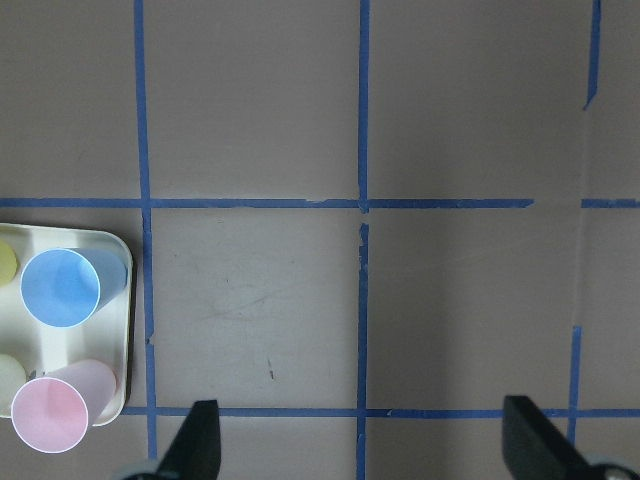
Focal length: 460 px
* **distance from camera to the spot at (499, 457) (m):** 0.53
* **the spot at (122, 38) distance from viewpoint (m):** 0.50
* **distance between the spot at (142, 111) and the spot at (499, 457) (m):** 0.56
